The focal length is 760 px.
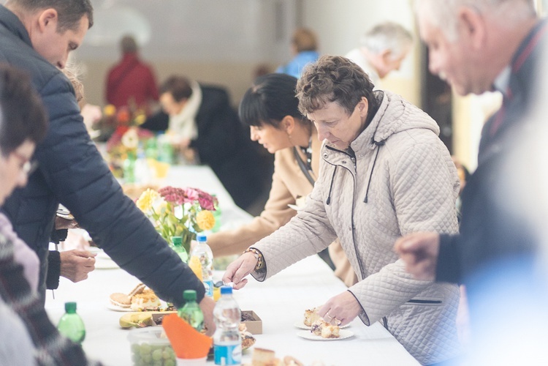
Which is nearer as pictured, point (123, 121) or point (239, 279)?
point (239, 279)

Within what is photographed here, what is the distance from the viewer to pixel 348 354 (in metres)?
1.89

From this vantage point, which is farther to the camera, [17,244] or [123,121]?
[123,121]

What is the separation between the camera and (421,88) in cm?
679

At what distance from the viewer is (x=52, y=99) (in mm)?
1739

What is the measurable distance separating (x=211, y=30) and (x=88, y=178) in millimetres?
10063

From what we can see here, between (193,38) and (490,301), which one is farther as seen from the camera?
(193,38)

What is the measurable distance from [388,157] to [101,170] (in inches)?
32.5

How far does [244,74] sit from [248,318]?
9.70 meters

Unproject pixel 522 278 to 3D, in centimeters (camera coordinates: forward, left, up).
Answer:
(140, -46, -18)

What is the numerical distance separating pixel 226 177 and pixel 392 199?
516 centimetres

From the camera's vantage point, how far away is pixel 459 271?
1.58 metres

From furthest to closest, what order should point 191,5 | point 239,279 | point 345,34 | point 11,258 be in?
1. point 191,5
2. point 345,34
3. point 239,279
4. point 11,258

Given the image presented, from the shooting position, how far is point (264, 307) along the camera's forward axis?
239cm

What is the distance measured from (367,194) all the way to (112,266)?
1269 mm

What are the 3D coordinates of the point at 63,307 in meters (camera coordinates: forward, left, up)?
(2.35, 0.65, -0.38)

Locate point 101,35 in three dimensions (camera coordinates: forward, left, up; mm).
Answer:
(11195, 2538, 2163)

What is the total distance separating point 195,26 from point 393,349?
10.1 meters

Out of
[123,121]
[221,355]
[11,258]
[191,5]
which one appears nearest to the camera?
[11,258]

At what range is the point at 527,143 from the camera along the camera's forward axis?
4.51ft

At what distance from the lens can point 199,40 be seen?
1153 centimetres

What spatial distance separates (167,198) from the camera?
2668 millimetres

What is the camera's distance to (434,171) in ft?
6.88
